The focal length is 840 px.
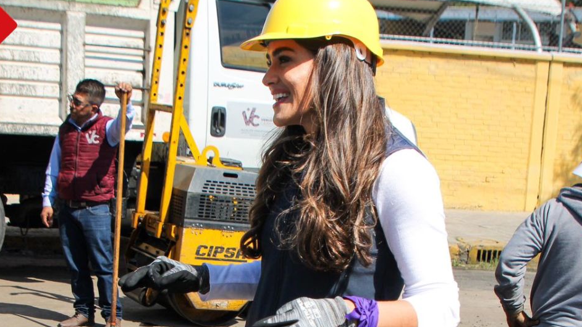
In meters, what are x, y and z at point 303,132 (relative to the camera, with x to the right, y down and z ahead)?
(0.03, -0.08, 2.26)

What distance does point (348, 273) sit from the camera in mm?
1949

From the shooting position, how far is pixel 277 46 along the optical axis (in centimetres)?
211

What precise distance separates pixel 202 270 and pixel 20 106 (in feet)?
17.5

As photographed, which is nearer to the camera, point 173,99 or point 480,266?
point 173,99

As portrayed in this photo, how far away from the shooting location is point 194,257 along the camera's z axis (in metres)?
6.28

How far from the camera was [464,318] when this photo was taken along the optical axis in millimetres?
7375

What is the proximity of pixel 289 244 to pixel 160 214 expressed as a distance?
4.67 meters

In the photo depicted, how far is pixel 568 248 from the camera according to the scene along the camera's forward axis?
354cm

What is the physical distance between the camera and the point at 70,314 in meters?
6.72

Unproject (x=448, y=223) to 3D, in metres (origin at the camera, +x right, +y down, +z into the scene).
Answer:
(2.18, 0.83, 11.66)

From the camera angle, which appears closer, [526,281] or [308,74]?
[308,74]

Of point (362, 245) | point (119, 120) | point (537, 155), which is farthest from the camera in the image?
point (537, 155)

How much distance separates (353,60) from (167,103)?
5.61 metres

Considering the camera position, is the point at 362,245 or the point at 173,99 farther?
the point at 173,99

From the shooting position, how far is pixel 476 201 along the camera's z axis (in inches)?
509

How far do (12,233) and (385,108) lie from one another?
8383mm

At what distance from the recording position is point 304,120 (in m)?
2.10

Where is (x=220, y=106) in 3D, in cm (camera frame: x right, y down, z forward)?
(-62, -51, 743)

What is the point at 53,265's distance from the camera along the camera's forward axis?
28.9 ft

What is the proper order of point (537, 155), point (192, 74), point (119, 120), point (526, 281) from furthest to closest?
point (537, 155) → point (526, 281) → point (192, 74) → point (119, 120)

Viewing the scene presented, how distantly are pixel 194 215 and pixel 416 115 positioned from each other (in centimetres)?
684

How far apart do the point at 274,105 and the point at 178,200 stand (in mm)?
4376
